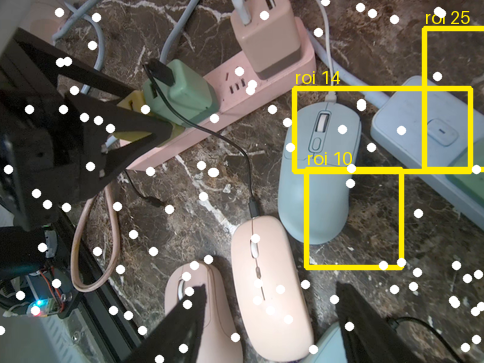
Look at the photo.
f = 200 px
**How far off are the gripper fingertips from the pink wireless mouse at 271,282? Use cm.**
7.2

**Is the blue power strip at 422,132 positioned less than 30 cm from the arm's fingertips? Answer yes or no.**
Yes.

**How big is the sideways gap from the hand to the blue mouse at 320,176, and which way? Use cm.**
3.4 to the right

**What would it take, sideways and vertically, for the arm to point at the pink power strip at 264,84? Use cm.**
0.7 to the left, 7.8 up

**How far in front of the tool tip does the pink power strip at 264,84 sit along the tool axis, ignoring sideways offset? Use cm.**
13.3

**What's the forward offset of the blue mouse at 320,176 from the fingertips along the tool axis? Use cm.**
7.1

